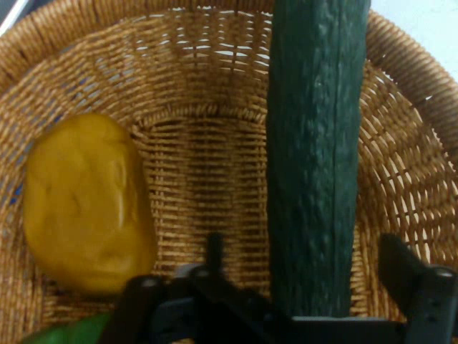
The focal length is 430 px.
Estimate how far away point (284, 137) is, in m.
0.175
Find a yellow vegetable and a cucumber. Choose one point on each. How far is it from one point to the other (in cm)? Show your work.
Yellow vegetable: at (86, 201), depth ≈ 20.1 cm
Cucumber: at (315, 142), depth ≈ 17.1 cm
Offset across the image ≈ 10.3 cm
Depth offset = 20.1 - 17.1 = 3.0 cm
Distance = sqrt(offset across the image^2 + depth offset^2) = sqrt(10.3^2 + 3.0^2) = 10.7 cm
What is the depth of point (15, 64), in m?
0.210
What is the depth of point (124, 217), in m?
0.202
